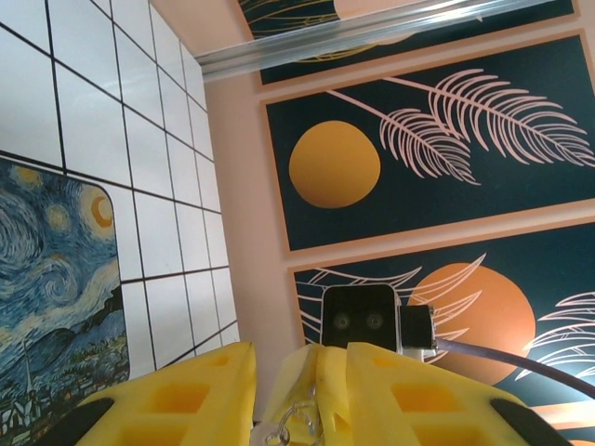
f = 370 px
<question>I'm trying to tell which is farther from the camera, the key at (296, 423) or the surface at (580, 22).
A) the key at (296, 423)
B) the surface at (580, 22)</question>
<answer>B</answer>
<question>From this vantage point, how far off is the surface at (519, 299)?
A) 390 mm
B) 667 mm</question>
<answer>B</answer>
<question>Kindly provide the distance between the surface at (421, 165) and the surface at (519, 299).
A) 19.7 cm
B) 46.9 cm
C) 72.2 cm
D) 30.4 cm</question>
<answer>D</answer>
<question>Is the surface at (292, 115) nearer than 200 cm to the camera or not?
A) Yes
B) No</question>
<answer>A</answer>
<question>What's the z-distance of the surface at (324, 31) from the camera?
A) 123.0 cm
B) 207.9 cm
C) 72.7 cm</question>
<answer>C</answer>
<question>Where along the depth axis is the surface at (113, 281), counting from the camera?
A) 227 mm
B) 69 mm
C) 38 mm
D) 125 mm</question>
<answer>A</answer>
